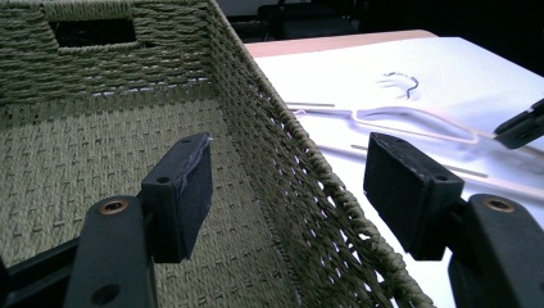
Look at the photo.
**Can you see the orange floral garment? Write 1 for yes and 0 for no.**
0

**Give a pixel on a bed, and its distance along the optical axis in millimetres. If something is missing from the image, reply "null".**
null

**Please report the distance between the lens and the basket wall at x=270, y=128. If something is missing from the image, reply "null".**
The basket wall at x=270, y=128 sits about 208 millimeters away.

